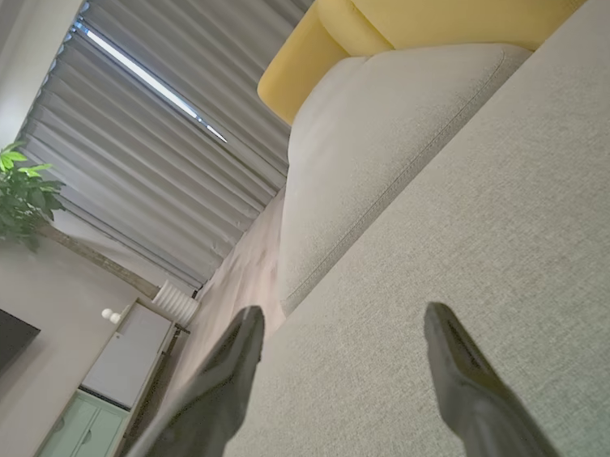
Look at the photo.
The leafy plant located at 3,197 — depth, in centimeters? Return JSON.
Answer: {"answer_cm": 301.2}
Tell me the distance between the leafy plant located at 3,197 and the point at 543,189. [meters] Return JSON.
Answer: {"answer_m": 3.598}
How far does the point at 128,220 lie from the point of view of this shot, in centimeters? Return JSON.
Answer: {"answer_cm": 398.1}
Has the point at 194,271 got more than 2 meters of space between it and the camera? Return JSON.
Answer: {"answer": true}
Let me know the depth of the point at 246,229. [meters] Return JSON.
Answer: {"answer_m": 4.000}
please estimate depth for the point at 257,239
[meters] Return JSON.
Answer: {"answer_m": 3.224}
